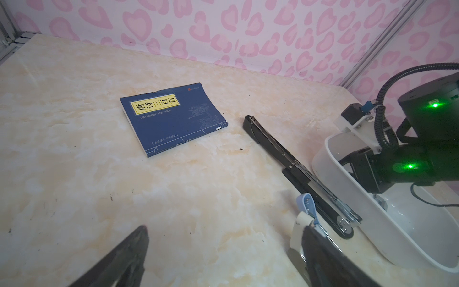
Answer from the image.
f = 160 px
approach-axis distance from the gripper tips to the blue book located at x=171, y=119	9.9 inches
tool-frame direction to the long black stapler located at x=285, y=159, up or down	down
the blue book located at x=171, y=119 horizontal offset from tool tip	left: 4.0 inches
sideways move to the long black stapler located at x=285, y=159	right: 5.1 inches
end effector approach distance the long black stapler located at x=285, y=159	8.5 inches
